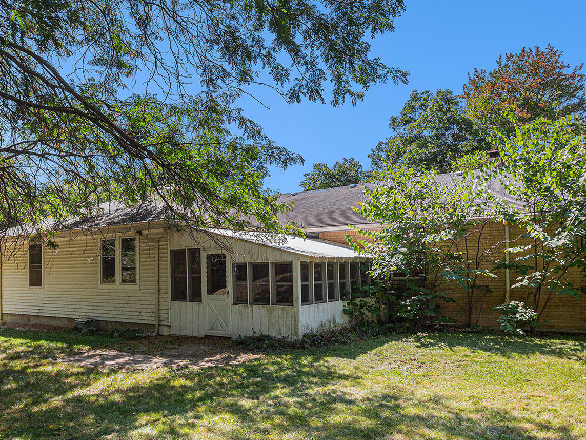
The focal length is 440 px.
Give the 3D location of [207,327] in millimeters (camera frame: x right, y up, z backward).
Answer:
(-2229, -2813, -10963)

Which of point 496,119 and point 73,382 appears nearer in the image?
point 73,382

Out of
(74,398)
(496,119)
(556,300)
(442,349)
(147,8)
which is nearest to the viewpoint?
(74,398)

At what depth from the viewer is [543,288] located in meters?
11.8

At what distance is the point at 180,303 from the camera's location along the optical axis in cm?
1139

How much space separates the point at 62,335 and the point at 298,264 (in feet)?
24.3

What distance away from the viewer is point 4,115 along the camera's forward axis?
6.42 meters

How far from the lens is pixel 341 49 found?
6.58m

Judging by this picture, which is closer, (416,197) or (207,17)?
(207,17)

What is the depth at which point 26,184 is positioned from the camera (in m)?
7.57

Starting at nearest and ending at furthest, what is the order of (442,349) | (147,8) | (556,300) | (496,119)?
(147,8), (442,349), (556,300), (496,119)

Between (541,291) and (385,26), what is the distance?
28.5 ft

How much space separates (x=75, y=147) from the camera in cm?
711

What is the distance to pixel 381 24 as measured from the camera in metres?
6.54

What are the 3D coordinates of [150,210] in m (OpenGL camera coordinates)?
(-2.79, 0.15, -8.42)

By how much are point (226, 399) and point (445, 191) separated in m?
8.80

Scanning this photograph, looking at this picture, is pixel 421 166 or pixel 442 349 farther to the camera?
pixel 421 166

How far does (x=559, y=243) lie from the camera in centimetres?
952

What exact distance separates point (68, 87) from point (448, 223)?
9.33m

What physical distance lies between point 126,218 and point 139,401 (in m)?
6.45

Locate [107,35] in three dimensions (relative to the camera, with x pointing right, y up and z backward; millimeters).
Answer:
(-2835, 2746, -6784)

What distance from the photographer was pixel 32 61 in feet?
22.2

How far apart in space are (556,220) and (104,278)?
39.1ft
